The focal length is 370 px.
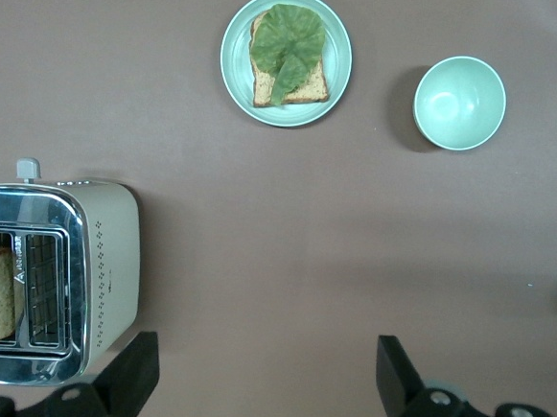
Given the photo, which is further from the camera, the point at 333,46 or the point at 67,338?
the point at 333,46

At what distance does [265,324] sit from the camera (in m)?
0.631

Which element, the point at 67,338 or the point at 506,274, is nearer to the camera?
the point at 67,338

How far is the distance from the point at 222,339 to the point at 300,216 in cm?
25.2

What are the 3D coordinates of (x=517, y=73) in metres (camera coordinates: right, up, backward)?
(0.380, 0.216, -0.578)

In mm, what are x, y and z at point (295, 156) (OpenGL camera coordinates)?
(28, 83, -601)

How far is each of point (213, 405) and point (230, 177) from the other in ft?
1.318

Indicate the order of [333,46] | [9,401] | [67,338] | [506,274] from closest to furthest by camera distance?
[9,401]
[67,338]
[333,46]
[506,274]

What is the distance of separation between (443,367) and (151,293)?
519 millimetres

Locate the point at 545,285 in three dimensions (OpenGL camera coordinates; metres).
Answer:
(0.457, -0.131, -0.612)

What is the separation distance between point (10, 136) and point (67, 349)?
0.366 meters

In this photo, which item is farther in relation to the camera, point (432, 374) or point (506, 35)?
point (432, 374)

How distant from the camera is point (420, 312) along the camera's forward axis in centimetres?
62.2

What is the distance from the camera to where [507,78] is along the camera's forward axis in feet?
1.899

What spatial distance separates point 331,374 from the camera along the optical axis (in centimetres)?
63.7

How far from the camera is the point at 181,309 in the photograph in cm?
63.2

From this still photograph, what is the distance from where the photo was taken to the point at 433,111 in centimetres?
57.4

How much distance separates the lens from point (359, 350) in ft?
2.072

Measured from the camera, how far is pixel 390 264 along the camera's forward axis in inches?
24.22

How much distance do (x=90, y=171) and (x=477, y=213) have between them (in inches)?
25.17

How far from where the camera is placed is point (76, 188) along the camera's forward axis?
18.68 inches

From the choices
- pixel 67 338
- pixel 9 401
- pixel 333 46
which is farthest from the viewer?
pixel 333 46

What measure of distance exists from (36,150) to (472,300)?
0.763m
